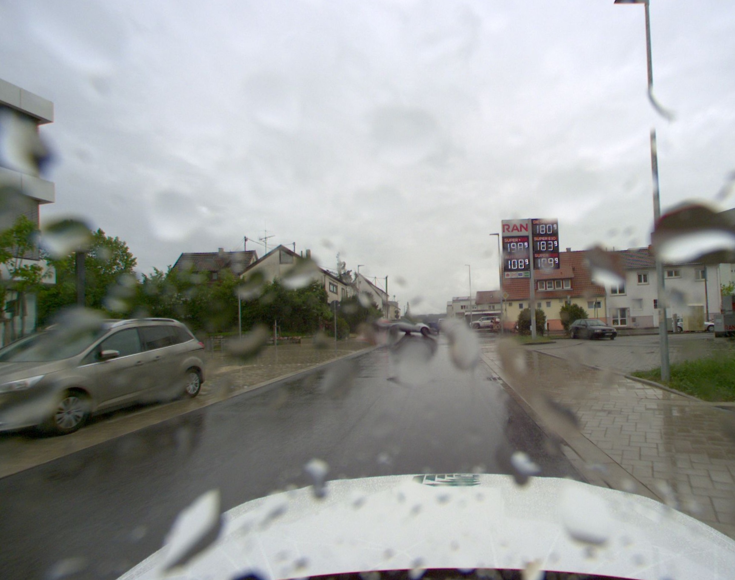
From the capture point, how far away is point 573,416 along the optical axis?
584 centimetres

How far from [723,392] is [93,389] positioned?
10346 mm

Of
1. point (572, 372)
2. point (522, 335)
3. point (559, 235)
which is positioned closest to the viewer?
point (572, 372)

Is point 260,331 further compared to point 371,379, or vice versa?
point 260,331

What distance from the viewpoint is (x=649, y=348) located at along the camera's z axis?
15.3 metres

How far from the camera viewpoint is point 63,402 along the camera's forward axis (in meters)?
6.56

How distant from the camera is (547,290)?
1805 inches

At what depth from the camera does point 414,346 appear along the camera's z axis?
32.3 m

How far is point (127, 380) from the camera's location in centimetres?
778

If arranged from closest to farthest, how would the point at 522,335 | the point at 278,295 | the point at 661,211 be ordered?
the point at 661,211 < the point at 522,335 < the point at 278,295

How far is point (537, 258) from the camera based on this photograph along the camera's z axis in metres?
23.9

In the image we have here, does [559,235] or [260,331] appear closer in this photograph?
[559,235]

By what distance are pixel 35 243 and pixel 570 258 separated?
48.0 metres

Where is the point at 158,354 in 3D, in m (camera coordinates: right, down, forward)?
(-3.81, 1.23, 8.49)

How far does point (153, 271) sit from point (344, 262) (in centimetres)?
2564

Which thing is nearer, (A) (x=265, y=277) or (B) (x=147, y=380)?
(B) (x=147, y=380)

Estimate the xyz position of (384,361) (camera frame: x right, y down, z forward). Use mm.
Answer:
(1464, 5294, 30657)

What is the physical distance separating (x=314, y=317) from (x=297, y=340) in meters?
2.73

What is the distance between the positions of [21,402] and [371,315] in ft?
142

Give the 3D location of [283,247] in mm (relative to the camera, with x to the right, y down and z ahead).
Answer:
(-8239, -4282, 45560)

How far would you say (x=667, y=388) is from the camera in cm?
694

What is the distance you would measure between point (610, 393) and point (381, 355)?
78.3 ft

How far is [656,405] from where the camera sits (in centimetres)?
587
